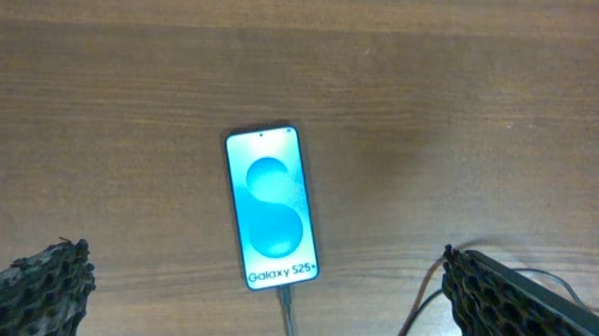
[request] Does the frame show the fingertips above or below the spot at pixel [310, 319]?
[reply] above
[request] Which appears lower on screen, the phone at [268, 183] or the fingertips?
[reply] the fingertips
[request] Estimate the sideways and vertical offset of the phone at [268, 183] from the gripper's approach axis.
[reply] left: 0.7 cm, then down: 15.0 cm
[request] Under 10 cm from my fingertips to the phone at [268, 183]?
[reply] no
